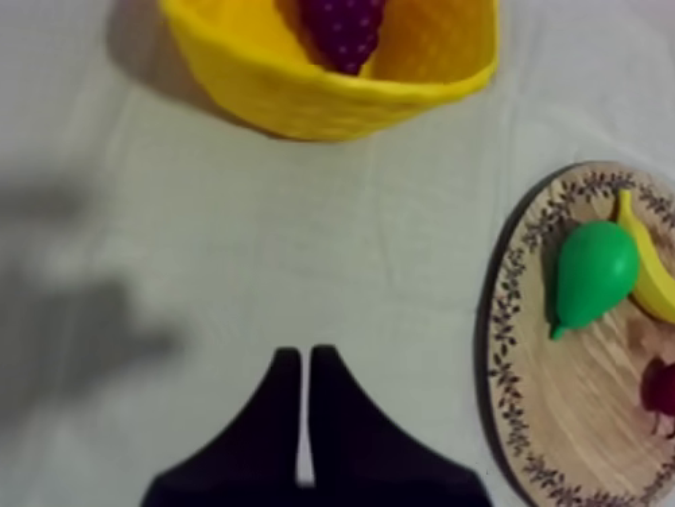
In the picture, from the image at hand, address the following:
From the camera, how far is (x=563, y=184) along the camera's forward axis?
1.322 feet

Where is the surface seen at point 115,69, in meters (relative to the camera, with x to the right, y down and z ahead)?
(-0.151, -0.128, 0.319)

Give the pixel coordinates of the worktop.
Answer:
(0,107)

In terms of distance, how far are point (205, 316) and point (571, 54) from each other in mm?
412

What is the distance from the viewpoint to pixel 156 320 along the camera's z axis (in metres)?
0.306

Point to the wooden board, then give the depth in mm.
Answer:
(588,406), 390 mm

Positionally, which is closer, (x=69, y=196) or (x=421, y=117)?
(x=69, y=196)

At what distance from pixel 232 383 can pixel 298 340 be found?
0.166ft

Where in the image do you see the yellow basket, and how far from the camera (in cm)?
(299, 100), 26.6 cm

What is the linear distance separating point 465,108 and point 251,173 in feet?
0.592

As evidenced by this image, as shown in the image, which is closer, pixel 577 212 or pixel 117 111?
pixel 117 111

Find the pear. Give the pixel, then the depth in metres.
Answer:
(593,270), 0.348 metres

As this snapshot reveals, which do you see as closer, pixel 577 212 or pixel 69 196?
pixel 69 196

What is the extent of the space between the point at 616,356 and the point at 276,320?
300 mm

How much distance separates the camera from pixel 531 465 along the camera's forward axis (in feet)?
1.164

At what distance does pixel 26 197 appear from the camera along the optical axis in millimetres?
291

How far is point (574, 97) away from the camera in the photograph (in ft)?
1.434

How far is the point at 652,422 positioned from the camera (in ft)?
1.352

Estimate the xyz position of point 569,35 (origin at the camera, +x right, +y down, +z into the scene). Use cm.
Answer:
(23.5, -21.5, 45.1)

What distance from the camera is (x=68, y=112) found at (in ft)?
1.004

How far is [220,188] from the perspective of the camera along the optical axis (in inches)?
13.00
